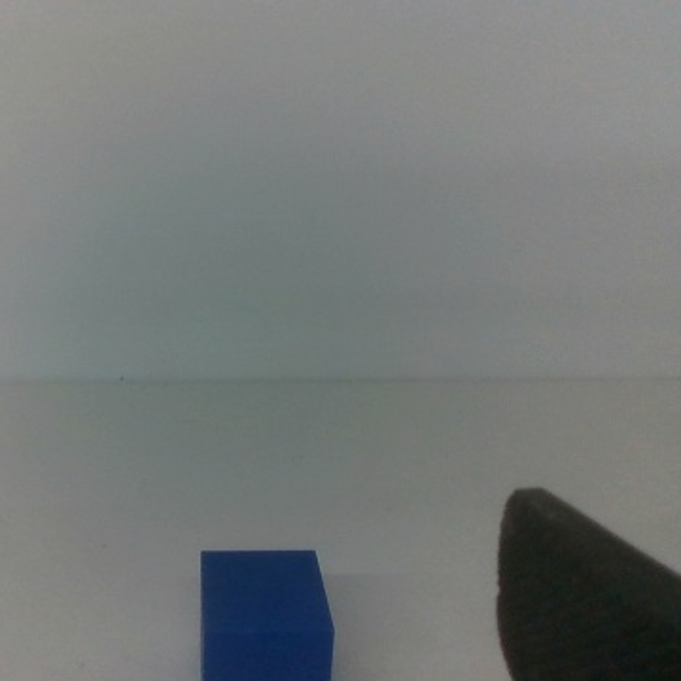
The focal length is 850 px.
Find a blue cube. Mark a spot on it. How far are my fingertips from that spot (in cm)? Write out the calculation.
Where the fingertips would meet: pixel (246, 550), depth ≈ 11.9 cm
Blue cube: pixel (267, 617), depth ≈ 33.1 cm
Ahead = object depth − fingertip depth = 33.1 − 11.9 = 21.2 cm
Right of the fingertips ≈ 1.5 cm
Down from the fingertips ≈ 7.7 cm
Straight-line distance = √(ahead² + right² + down²) = √(21.2² + 1.5² + 7.7²) = 22.6 cm
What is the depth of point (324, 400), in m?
0.620
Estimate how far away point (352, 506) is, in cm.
49.5
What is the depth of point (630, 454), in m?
0.549
